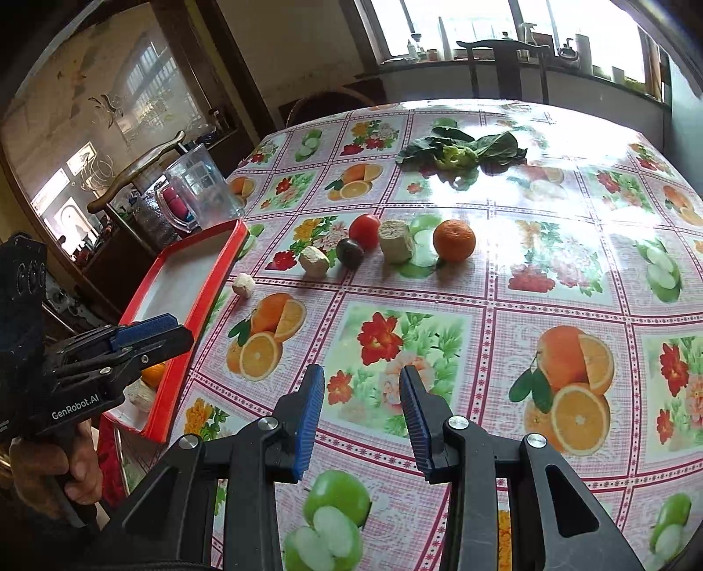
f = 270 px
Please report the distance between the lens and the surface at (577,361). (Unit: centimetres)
13.4 centimetres.
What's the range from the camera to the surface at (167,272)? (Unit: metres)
0.385 metres.
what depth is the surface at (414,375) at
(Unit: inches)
4.3 inches.
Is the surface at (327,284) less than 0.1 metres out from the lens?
No.
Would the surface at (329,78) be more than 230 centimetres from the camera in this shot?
No.
